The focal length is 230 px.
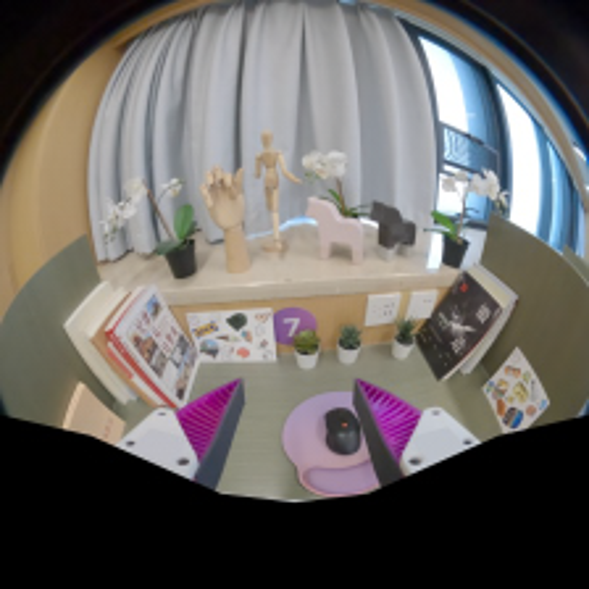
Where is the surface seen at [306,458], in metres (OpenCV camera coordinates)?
(0.021, 0.307, 0.346)

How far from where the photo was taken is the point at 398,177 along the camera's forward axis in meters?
0.69

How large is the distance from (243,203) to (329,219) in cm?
20.0

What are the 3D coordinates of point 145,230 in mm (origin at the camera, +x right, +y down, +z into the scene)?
(-488, -209, 617)

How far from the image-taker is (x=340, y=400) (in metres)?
0.46

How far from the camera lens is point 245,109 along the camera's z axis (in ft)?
1.80

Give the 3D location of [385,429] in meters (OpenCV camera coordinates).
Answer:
(0.043, 0.065, 0.089)

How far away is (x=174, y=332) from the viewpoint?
1.630 ft

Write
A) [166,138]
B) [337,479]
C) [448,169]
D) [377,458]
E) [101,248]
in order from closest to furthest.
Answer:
[377,458] < [337,479] < [166,138] < [101,248] < [448,169]

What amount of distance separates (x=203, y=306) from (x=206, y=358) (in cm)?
16.0

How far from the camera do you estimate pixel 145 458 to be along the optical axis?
54mm

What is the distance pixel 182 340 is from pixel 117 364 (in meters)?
0.19

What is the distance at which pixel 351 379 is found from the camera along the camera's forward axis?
0.51 m

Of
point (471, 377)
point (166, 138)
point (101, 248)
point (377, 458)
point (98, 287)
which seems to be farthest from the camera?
point (101, 248)

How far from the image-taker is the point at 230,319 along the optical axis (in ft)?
1.72

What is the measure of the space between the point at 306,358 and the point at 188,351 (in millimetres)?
299

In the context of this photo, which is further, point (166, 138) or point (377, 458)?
point (166, 138)

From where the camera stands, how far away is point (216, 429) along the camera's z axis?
0.09 meters

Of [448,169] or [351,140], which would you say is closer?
[351,140]

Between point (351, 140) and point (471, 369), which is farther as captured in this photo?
point (351, 140)

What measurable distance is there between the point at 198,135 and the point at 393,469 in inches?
33.40

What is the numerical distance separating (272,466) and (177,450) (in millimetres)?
377

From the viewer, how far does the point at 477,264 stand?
479mm
